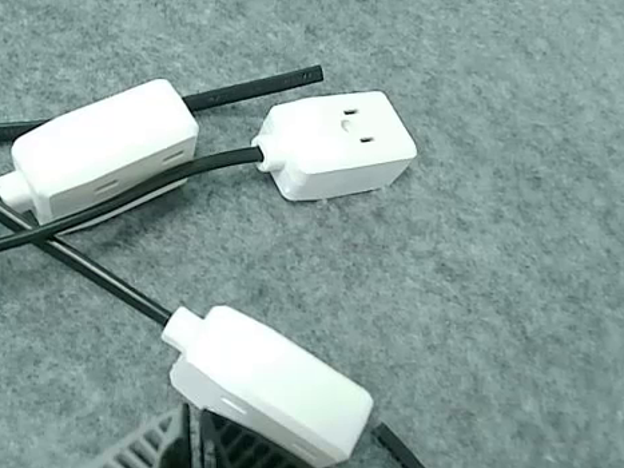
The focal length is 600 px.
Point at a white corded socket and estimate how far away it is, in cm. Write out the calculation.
Position in the image: (106, 146)
Edges: (0, 196), (187, 109)
Size in the image = √((187 - 0)² + (196 - 109)²) = 206 px
Real size ≈ 5.7 cm
Distance from the camera = focal length · real size / size in the image = 600 · 5.7 / 206 = 16.6 cm
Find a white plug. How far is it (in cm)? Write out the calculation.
Position in the image: (337, 145)
Edges: (325, 96), (343, 194)
Size in the image = √((343 - 325)² + (194 - 96)²) = 100 px
Real size ≈ 3.3 cm
Distance from the camera = focal length · real size / size in the image = 600 · 3.3 / 100 = 19.8 cm
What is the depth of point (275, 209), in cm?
20.7
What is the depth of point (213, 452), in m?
0.121
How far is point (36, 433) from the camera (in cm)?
15.9
